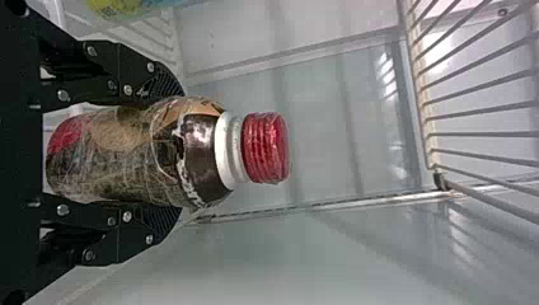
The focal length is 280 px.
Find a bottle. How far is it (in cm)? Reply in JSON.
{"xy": [170, 154], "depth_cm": 13.3}
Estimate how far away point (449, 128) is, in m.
0.31
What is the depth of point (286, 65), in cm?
34.6
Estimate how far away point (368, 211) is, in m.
0.28
